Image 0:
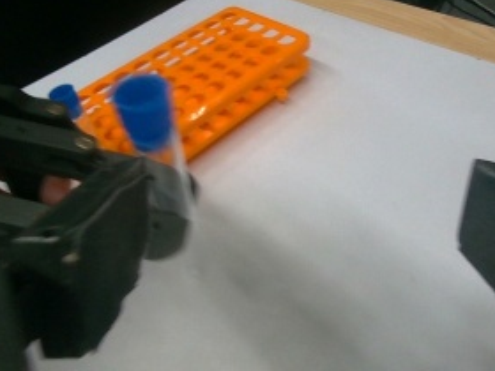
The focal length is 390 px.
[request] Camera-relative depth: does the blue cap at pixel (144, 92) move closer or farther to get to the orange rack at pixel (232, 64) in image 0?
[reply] farther
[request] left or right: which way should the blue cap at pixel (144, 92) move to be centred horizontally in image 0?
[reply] right
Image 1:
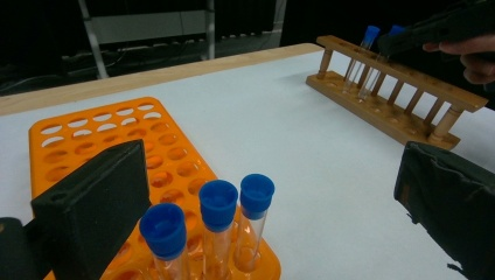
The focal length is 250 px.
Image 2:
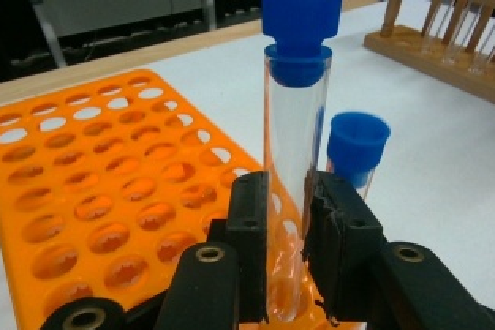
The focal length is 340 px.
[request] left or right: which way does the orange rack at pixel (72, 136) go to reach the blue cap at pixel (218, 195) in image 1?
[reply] right
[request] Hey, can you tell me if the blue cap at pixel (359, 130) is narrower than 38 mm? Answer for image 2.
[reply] yep
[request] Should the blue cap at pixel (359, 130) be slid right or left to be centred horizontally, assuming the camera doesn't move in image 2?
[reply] left
